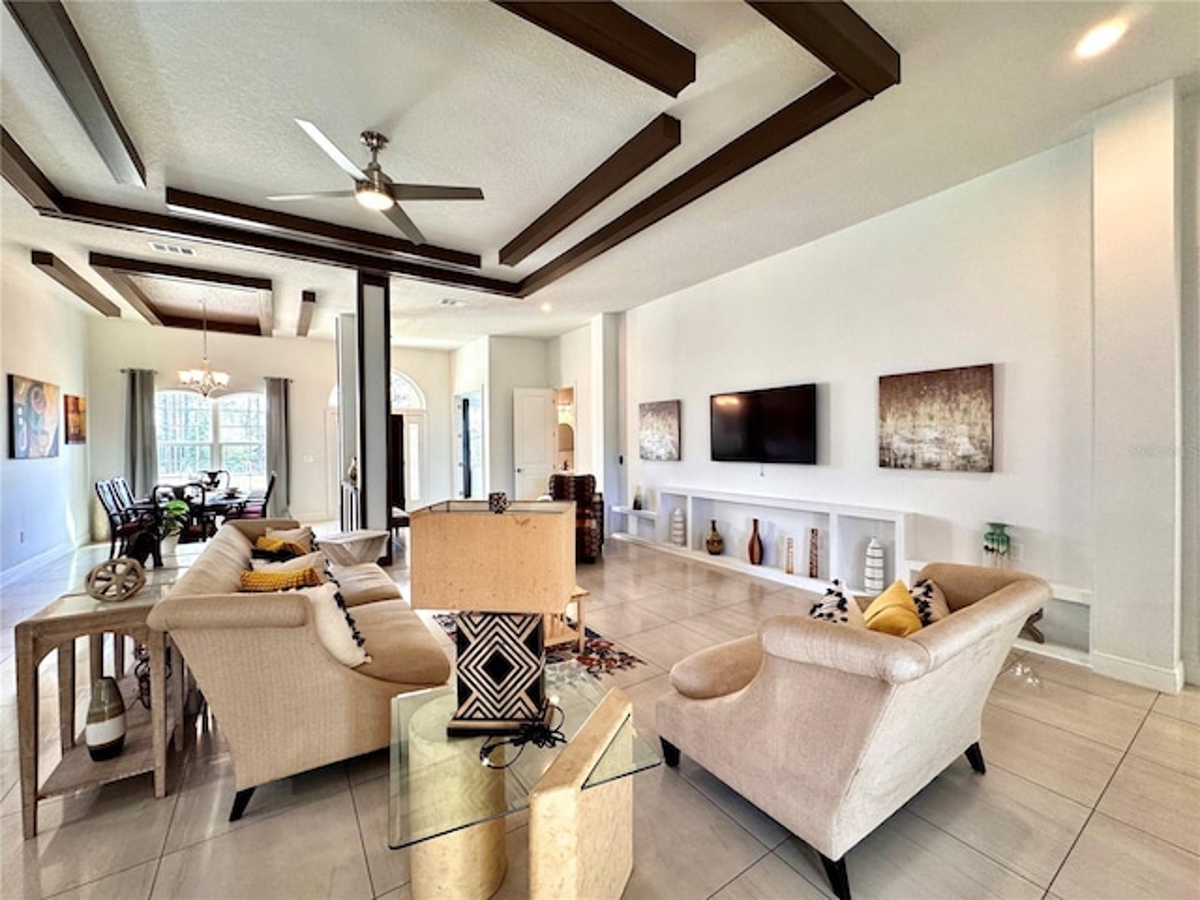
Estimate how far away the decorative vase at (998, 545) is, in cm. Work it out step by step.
Endpoints: (997, 521), (996, 567)
Actual span: about 31.7 cm
Apparent span = sqrt((997 - 996)^2 + (567 - 521)^2) = 46 px
Focal length: about 510 px
Depth = focal length * actual span / apparent span = 510 * 31.7 / 46 = 351.5 cm
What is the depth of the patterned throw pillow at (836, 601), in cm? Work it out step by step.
Endpoints: (808, 612), (862, 612)
Actual span: about 21.4 cm
Apparent span = 862 - 808 = 54 px
Depth = focal length * actual span / apparent span = 510 * 21.4 / 54 = 202.1 cm
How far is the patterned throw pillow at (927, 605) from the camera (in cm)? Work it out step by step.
Endpoints: (921, 579), (938, 621)
Actual span: about 18.2 cm
Apparent span = sqrt((938 - 921)^2 + (621 - 579)^2) = 45 px
Depth = focal length * actual span / apparent span = 510 * 18.2 / 45 = 206.3 cm
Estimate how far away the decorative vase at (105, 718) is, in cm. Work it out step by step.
Endpoints: (105, 675), (105, 760)
Actual span: about 32.5 cm
Apparent span = 760 - 675 = 85 px
Depth = focal length * actual span / apparent span = 510 * 32.5 / 85 = 195.0 cm
